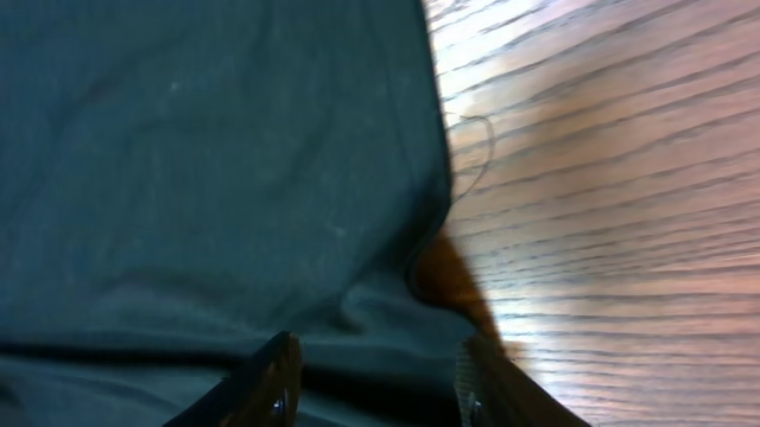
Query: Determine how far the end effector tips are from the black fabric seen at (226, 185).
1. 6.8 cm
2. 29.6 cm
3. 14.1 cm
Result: 3. 14.1 cm
